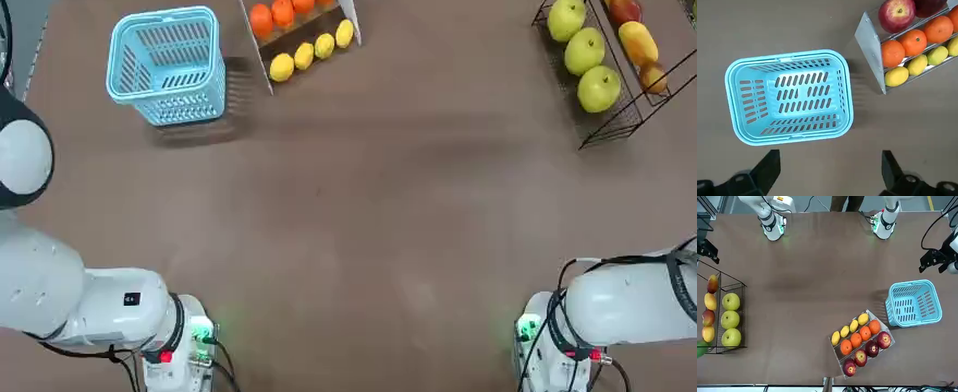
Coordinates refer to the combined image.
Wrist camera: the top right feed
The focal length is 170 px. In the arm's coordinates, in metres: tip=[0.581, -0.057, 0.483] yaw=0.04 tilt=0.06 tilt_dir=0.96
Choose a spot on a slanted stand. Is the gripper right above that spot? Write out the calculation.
Slanted stand: at (869, 47)
Where the gripper would land: (836, 99)
Error right in the picture ≈ 0.098 m
Error up in the picture ≈ 0.162 m
Picture right, in the arm's axes = (cos(yaw), sin(yaw)) = (cos(0.04), sin(0.04)) = (0.999, 0.040)
Picture up, in the arm's axes = (-sin(yaw), cos(yaw)) = (-0.040, 0.999)
Move = error right · picture right + error up · picture up = 0.098 · (0.999, 0.040) + 0.162 · (-0.040, 0.999) = (0.091, 0.166) m
Goal = tip + move = (0.581, -0.057) + (0.091, 0.166) = (0.672, 0.109) m
Distance to move = √(0.091² + 0.166²) = 0.189 m
Lined up (within 0.02 m)? 0.189 ≥ 0.02, so no
